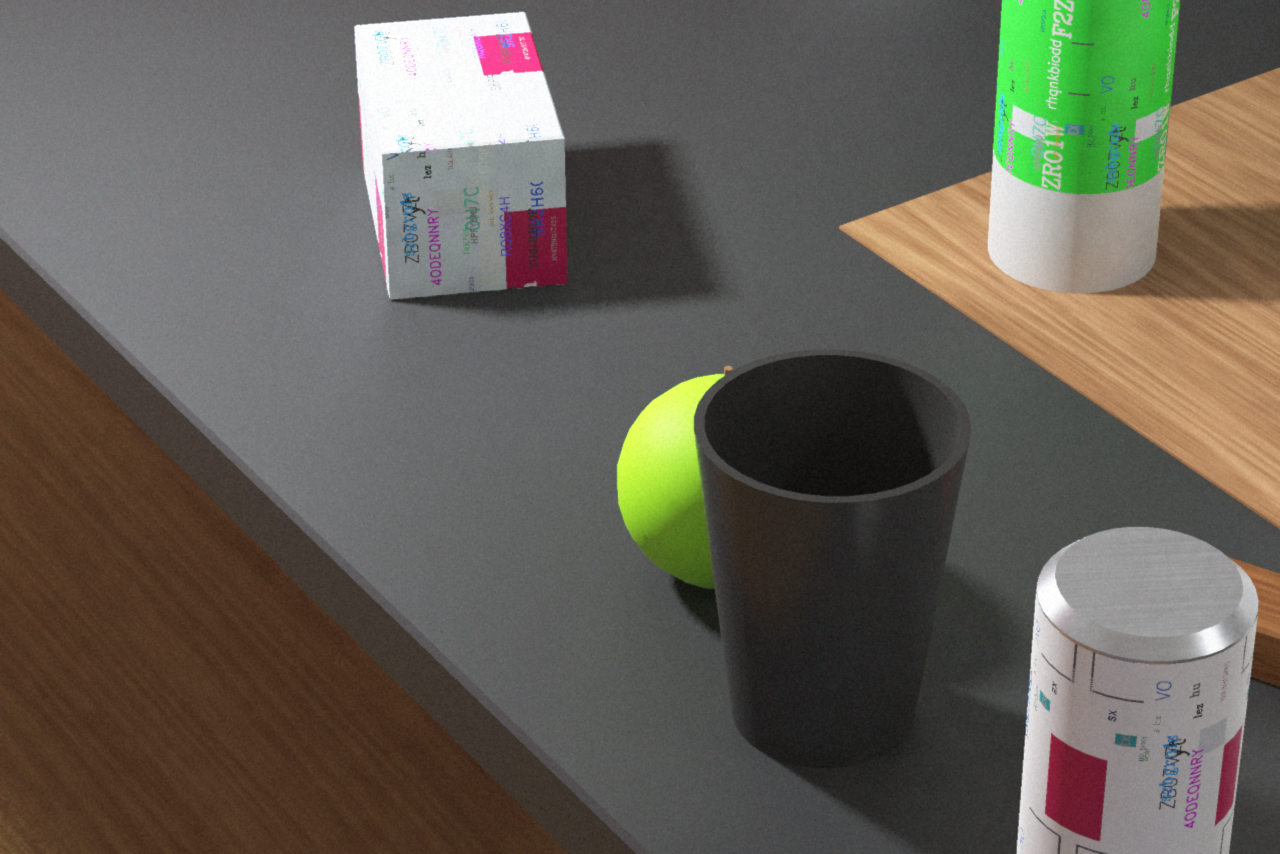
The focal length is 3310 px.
am i right that the box located at (461,156) is further from camera than the cup located at (828,562) Answer: yep
How much distance separates the camera from the spot at pixel (769,50)? Answer: 132.3 cm
What's the depth of the spot at pixel (1164,25) in this frame? Answer: 111.8 cm
What's the depth to the spot at pixel (539,153)? Answer: 114.2 cm
What distance is the spot at pixel (715,571) from the camera at? Answer: 93.2 cm
I'd like the distance from the camera to the spot at pixel (783,810). Answer: 93.4 cm
